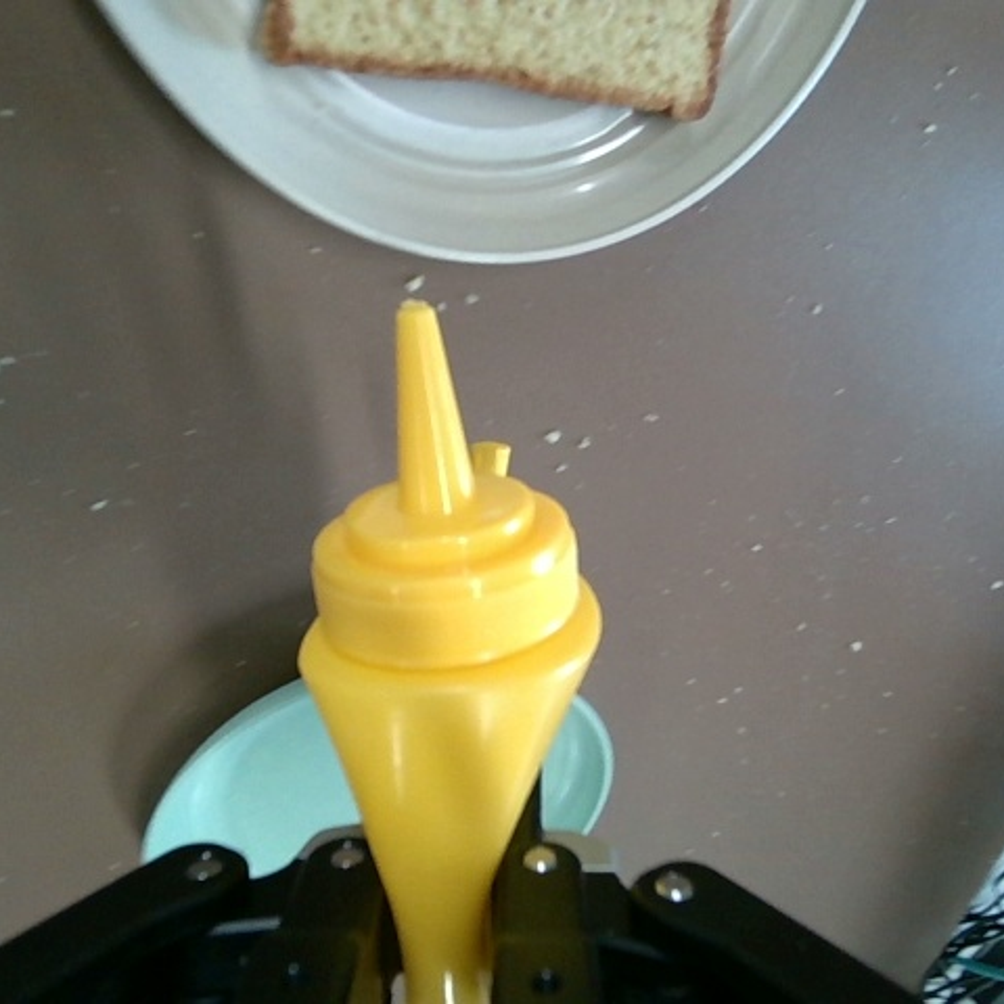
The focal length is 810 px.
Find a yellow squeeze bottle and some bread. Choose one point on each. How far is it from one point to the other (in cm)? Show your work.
Yellow squeeze bottle: at (450, 643), depth ~ 10.8 cm
Bread: at (641, 53), depth ~ 20.7 cm
Difference across the image ~ 14.0 cm
Depth difference = 20.7 - 10.8 = 9.9 cm
Distance = sqrt(difference across the image**2 + depth difference**2) = sqrt(14.0**2 + 9.9**2) = 17.1 cm
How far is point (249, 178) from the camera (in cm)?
21.5
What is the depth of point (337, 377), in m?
0.25
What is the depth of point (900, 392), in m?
0.33
